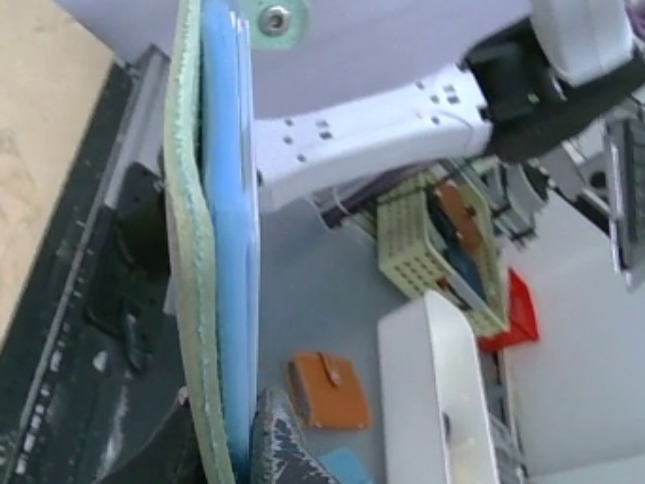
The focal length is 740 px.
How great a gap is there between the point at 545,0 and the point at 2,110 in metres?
0.440

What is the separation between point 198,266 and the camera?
9.1 centimetres

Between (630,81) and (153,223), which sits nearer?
(630,81)

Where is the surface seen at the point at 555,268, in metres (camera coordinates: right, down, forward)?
(1.071, 0.127, 3.452)

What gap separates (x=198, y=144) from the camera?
0.097m

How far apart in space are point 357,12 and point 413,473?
0.493m

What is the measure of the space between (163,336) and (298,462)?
1.790 feet

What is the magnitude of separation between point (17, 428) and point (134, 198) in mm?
265

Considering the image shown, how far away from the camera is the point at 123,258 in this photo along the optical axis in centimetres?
62.8

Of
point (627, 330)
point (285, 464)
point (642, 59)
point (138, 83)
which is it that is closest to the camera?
point (285, 464)

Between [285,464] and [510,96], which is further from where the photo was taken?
[510,96]

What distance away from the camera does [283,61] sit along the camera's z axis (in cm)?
85.0

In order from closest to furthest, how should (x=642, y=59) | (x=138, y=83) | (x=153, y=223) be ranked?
(x=642, y=59), (x=153, y=223), (x=138, y=83)

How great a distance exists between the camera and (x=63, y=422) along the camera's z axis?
0.510 m

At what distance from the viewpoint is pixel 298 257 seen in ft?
2.834

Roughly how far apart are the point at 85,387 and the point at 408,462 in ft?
1.206

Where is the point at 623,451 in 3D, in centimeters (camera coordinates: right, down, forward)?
(111.0, 77.7, 273.0)

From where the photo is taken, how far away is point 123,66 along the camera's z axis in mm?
804

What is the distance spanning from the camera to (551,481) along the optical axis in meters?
2.789

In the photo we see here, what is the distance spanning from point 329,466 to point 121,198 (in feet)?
1.044

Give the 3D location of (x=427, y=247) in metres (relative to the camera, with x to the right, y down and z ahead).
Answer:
(0.134, 0.009, 0.961)

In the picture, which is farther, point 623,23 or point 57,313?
point 57,313

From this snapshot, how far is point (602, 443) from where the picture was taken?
9.216 feet
